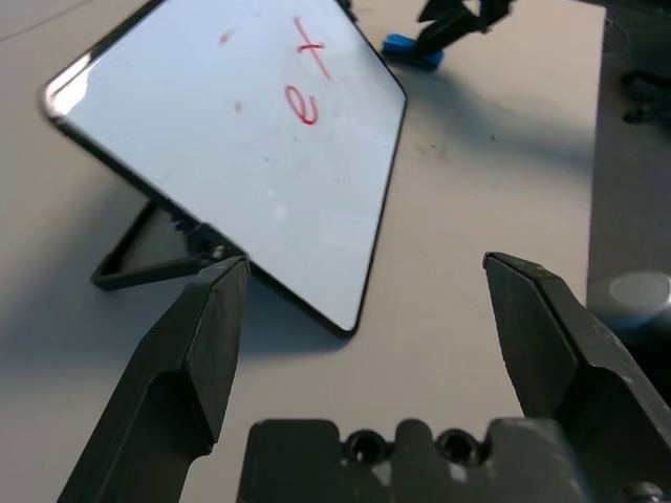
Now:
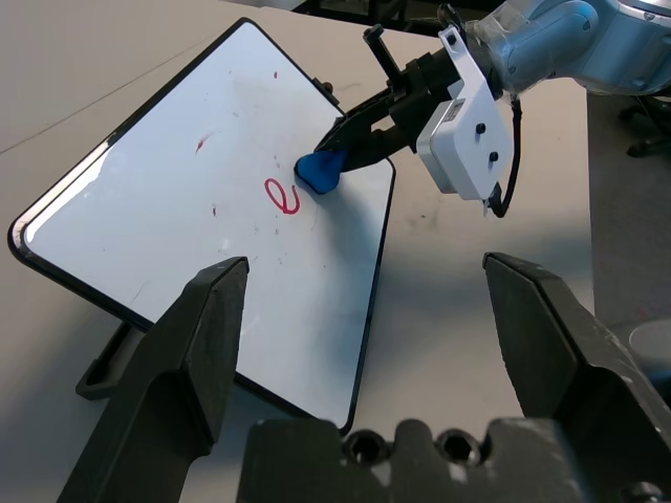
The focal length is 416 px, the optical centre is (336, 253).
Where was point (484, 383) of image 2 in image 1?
[482, 301]
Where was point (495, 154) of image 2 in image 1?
moved
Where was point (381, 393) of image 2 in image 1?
[385, 303]
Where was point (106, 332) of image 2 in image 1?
[118, 228]
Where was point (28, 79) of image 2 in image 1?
out of view
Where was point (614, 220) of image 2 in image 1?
[601, 184]
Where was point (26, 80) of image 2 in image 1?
out of view
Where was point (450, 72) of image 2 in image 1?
out of view
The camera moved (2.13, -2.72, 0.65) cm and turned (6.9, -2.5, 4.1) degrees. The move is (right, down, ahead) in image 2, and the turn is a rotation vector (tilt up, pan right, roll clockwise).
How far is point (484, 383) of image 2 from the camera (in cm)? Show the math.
Match in image 1: (482, 301)
Lens distortion: small
Without the rotation = (482, 301) rotated by (-6.9, 2.5, -4.1) degrees = (511, 342)
Parallax in y = 342 − 383 = -41 px
Pixels from centre = 342 − 253 = 89 px
Depth = (focal length × move down − pixels from centre × move ahead) / parallax = (416 × (-2.72) − 89 × 0.65) / (-41) = (-1131.52 − 57.85) / (-41) = -1189.37 / (-41) = 29.0 cm
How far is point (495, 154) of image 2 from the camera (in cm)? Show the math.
Match in image 1: it moved, so can't triangulate
Estimated depth ≈ 24.6 cm
